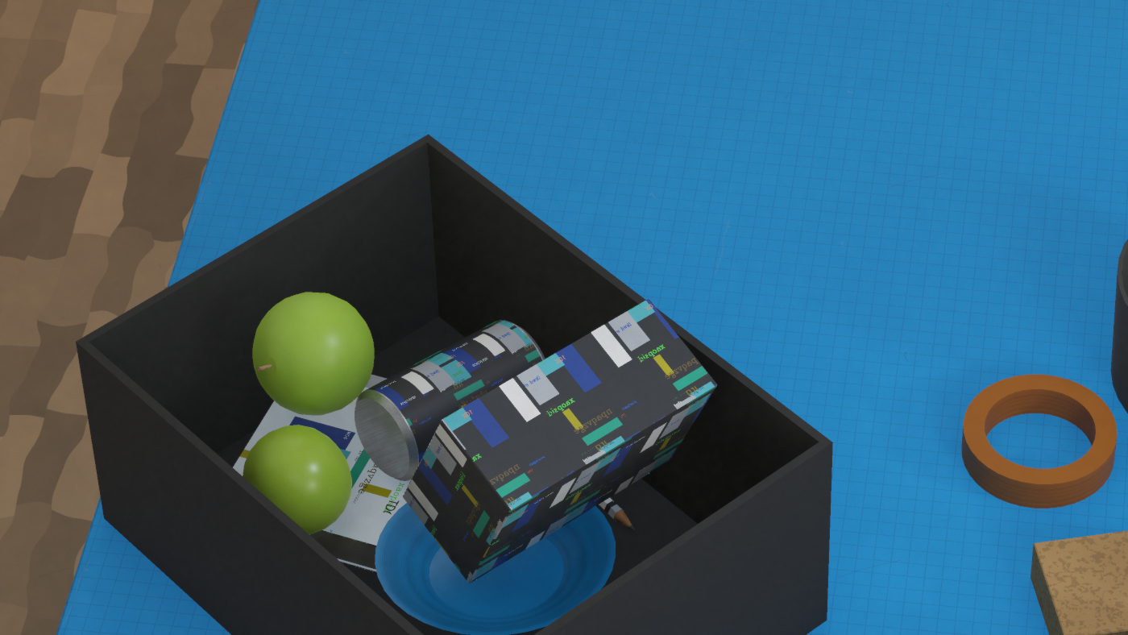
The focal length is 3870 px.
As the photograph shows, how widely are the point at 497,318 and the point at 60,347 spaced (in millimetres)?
1152

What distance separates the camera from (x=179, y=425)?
8.102 feet

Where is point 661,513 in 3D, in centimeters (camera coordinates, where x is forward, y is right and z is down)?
(263.1, 6.7, 13.3)

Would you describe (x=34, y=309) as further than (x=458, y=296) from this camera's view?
Yes

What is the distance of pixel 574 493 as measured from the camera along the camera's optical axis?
8.023 ft

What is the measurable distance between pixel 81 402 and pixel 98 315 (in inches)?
4.72

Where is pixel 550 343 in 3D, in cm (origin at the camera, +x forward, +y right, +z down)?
(266.1, -0.9, 1.8)

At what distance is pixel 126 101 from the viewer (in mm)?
4027

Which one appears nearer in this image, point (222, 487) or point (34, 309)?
point (222, 487)

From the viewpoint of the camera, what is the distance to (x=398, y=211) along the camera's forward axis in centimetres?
267.7

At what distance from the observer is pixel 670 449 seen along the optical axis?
8.263ft

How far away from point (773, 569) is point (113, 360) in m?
0.458

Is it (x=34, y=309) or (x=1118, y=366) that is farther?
(x=34, y=309)

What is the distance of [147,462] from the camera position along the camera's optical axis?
8.310 feet

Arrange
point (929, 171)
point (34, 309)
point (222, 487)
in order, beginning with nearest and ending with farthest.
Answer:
point (222, 487) < point (929, 171) < point (34, 309)

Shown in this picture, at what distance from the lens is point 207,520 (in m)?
2.501

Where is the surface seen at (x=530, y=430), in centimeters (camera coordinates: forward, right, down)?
(240.3, -2.1, 7.0)

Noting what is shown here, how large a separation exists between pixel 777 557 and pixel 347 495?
0.928ft

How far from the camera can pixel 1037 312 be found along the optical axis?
2766 mm

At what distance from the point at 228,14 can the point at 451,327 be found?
1.425 m

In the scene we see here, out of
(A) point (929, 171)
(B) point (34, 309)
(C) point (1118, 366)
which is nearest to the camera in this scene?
(C) point (1118, 366)

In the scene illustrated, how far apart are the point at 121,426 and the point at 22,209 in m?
1.411

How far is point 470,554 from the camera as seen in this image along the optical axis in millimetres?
2439
